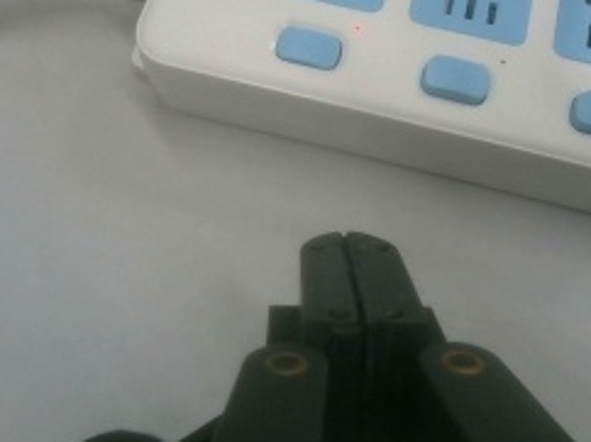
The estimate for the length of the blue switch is 1.8 centimeters.
